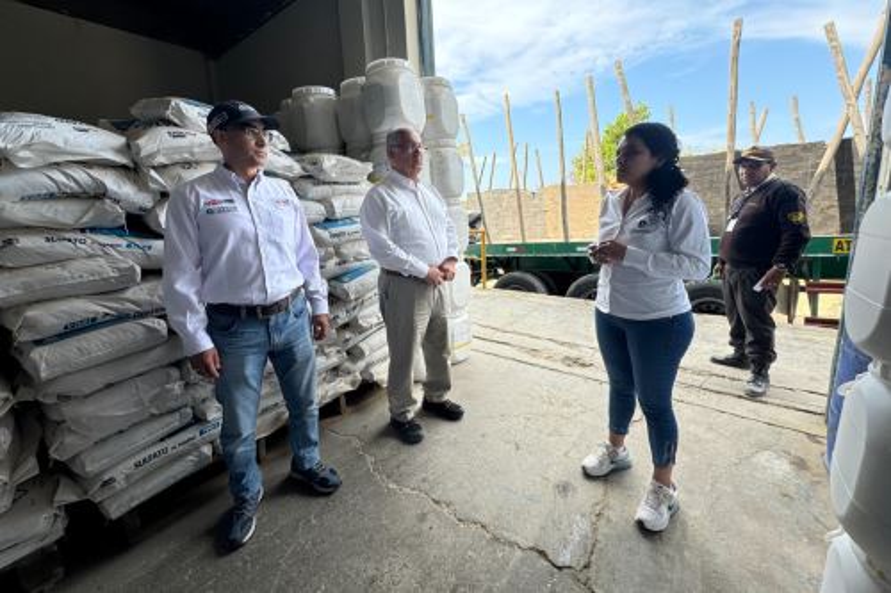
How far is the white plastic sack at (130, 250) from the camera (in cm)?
163.3
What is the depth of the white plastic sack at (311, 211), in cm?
219.7
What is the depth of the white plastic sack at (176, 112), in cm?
182.4
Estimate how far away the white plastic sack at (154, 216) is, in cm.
169.7
